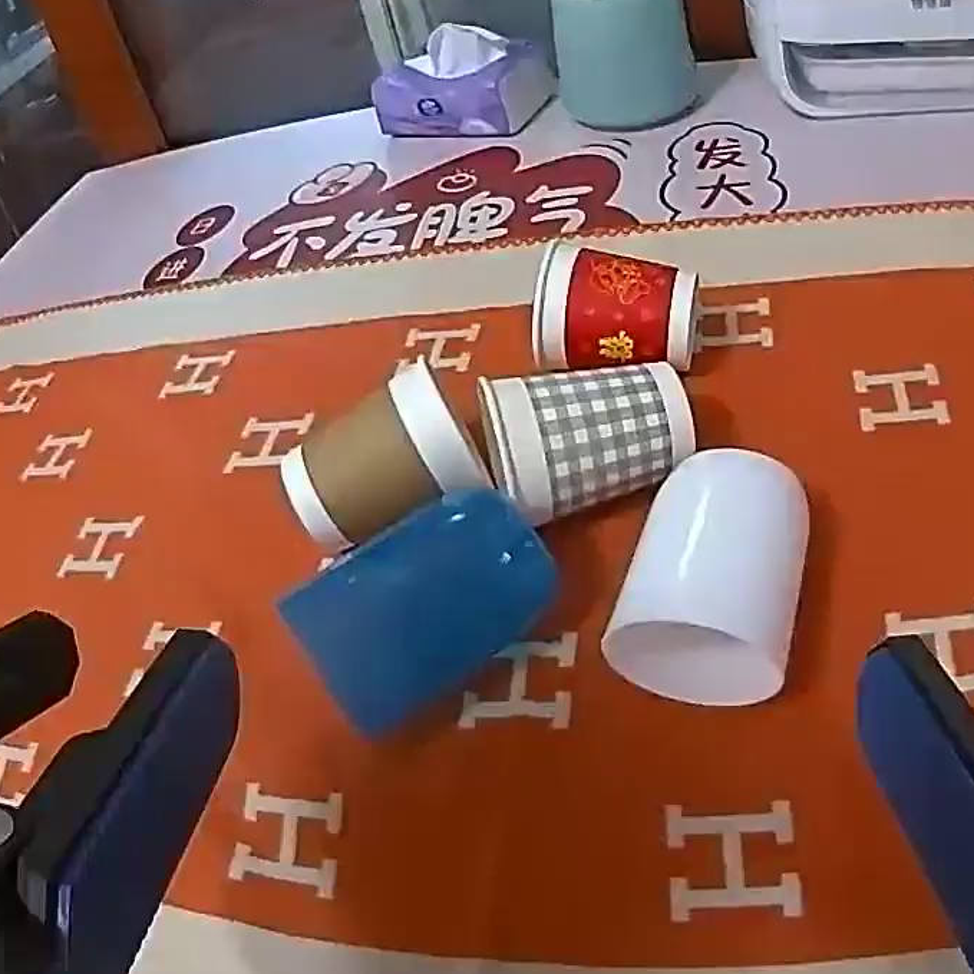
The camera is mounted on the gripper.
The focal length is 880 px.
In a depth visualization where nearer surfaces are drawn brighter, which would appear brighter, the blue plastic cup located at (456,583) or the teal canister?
The blue plastic cup.
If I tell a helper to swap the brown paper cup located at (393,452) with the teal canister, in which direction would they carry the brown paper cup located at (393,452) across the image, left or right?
Right.
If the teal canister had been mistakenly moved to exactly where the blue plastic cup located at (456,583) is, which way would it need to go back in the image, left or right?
Right.
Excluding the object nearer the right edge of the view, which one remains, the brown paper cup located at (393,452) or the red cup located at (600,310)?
The brown paper cup.
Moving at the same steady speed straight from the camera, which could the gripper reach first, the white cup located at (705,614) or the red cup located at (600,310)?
The white cup.
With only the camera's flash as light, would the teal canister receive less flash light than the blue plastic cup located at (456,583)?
Yes.
